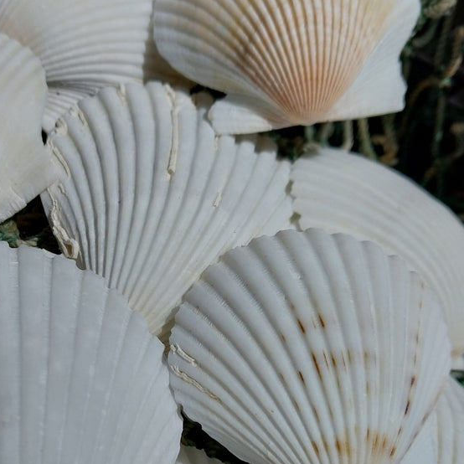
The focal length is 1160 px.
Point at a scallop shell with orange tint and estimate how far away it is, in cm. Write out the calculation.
Location: (289, 21)
Edge pixels: (155, 8), (410, 29)
Apparent size = sqrt((410 - 155)^2 + (29 - 8)^2) = 256 px
Physical size: about 5.2 cm
Distance from the camera = focal length * physical size / apparent size = 1160 * 5.2 / 256 = 23.6 cm
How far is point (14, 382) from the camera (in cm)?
19.9
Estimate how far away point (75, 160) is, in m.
0.240
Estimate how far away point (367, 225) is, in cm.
25.1
